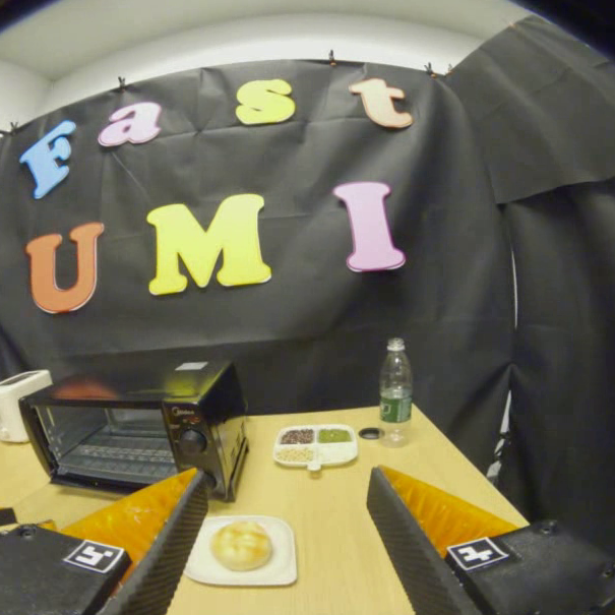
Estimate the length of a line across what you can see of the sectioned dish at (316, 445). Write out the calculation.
Physical size ~ 16.2 cm
Edges: (273, 447), (358, 447)
Apparent size = 358 - 273 = 85 px
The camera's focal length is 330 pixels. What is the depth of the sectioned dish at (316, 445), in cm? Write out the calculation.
Depth = focal length * physical size / apparent size = 330 * 16.2 / 85 = 62.9 cm
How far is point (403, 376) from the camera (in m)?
0.539
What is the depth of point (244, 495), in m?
0.467
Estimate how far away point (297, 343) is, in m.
0.870
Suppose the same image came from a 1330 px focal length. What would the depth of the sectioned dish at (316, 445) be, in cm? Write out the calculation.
Depth = focal length * physical size / apparent size = 1330 * 16.2 / 85 = 253.5 cm
